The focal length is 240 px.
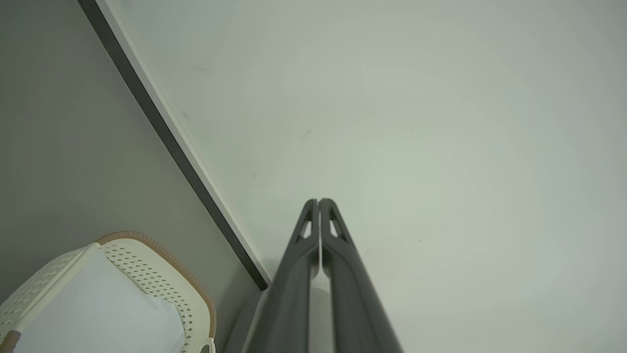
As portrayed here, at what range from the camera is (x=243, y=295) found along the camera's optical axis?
0.827 metres

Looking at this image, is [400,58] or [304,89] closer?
[400,58]

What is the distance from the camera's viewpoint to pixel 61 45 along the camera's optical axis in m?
0.433

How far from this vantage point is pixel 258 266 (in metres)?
0.852

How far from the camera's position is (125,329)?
397mm

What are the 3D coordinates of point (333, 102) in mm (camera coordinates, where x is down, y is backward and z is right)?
(-189, -536, 45)

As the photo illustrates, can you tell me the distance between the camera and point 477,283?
0.783m

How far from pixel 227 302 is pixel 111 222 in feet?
1.395

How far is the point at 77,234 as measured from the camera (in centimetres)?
40.9

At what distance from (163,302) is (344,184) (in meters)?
0.490

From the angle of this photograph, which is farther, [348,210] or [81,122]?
[348,210]

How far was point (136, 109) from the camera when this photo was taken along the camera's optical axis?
572 millimetres

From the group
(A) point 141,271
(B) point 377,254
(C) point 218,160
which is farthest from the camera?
(B) point 377,254

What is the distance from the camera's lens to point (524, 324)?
0.870 metres

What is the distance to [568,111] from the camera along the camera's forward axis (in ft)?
1.577

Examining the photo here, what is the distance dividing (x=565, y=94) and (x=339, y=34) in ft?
1.573

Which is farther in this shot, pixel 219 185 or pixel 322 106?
pixel 219 185

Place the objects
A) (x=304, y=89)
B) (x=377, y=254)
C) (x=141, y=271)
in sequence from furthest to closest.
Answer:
(x=377, y=254) → (x=304, y=89) → (x=141, y=271)

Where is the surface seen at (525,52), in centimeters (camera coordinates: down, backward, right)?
(-26.0, -44.0, 40.7)

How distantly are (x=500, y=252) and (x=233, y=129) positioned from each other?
0.840 m

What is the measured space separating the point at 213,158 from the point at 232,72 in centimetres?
23.7

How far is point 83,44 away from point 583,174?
116.8cm

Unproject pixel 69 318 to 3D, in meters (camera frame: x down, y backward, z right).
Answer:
(0.190, -0.322, -0.352)
